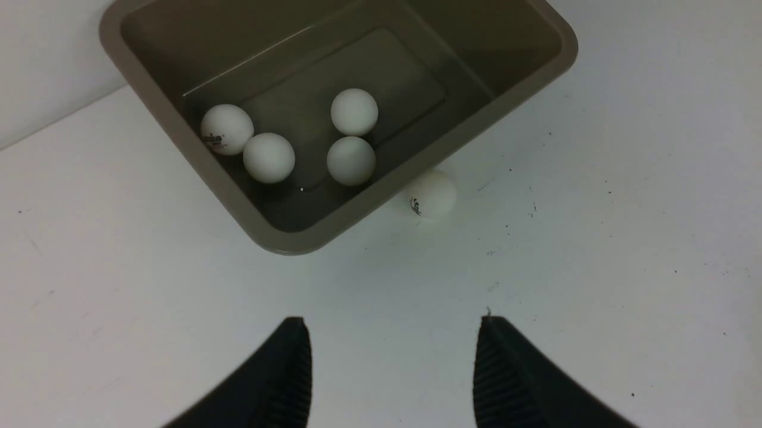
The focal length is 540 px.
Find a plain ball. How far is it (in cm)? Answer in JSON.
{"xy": [268, 152], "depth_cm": 41.4}
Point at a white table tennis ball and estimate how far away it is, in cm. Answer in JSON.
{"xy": [226, 122], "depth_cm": 40.9}
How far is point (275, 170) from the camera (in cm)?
41.8
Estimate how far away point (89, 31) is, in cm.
39.2
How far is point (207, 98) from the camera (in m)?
0.462
